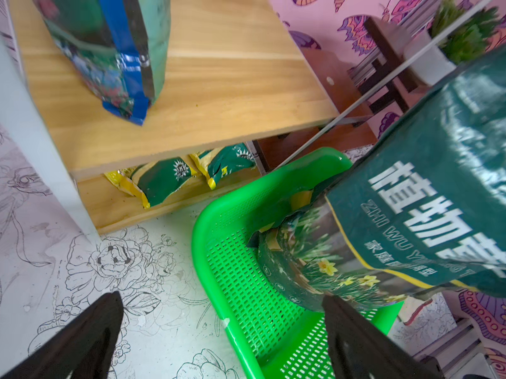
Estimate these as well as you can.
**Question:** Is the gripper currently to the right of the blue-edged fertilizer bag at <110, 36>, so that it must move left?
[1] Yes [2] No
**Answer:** [1] Yes

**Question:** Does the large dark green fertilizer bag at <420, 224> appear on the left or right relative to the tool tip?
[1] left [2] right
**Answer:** [2] right

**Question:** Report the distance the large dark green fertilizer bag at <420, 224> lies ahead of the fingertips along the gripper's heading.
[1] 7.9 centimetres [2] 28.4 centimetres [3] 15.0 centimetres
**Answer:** [1] 7.9 centimetres

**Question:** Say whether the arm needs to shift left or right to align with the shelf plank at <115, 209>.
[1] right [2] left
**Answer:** [2] left

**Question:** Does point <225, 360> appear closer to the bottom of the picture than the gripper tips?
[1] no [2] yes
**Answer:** [2] yes

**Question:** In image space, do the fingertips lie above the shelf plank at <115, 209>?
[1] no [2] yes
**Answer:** [1] no

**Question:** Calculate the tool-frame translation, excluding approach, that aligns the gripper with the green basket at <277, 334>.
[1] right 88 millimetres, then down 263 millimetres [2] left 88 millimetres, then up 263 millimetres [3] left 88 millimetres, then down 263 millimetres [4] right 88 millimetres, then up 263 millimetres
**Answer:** [1] right 88 millimetres, then down 263 millimetres

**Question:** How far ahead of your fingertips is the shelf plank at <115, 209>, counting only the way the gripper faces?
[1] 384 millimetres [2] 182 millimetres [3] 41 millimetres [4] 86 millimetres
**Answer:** [2] 182 millimetres

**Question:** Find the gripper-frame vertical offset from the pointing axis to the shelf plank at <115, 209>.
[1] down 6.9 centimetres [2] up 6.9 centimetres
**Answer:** [1] down 6.9 centimetres

